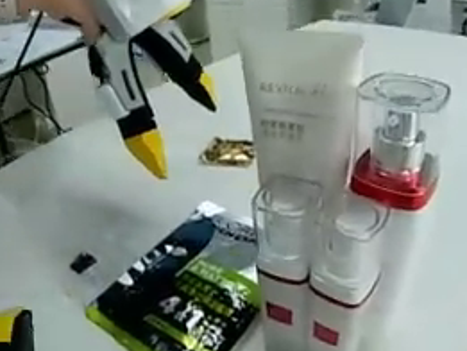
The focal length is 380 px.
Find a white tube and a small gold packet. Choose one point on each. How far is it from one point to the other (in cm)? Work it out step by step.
White tube: pixel (303, 74), depth ≈ 16.5 cm
Small gold packet: pixel (224, 153), depth ≈ 45.3 cm
Offset in the image plane ≈ 6.8 cm
Depth offset = 45.3 - 16.5 = 28.8 cm
Distance = √(offset in the image plane² + depth offset²) = √(6.8² + 28.8²) = 29.6 cm
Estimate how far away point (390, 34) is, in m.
0.975
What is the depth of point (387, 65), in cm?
72.2
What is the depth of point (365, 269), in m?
0.153
